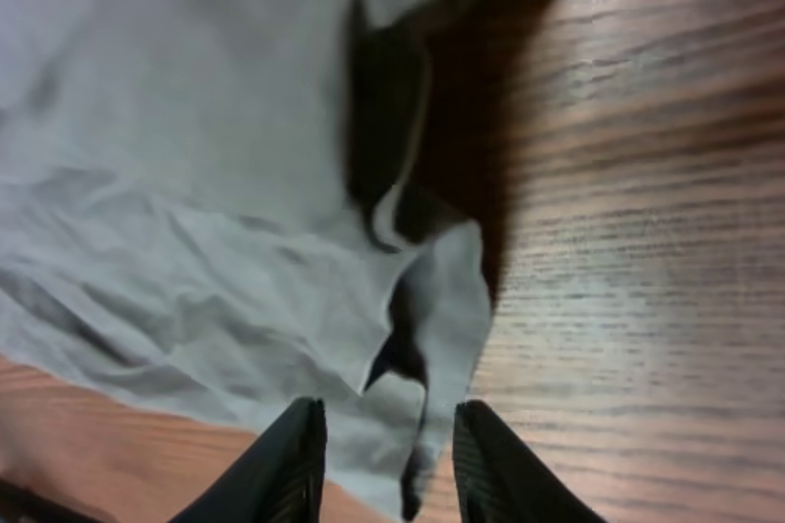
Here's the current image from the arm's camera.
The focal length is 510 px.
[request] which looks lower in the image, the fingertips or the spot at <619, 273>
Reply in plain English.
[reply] In the image, the fingertips appear lower than the spot at <619, 273>.
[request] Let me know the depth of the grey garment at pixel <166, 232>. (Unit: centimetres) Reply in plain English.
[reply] Looks like 17.9 cm.
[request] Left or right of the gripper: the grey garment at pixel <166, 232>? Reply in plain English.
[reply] Pretty sure it's left.
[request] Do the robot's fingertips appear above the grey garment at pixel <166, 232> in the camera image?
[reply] No.
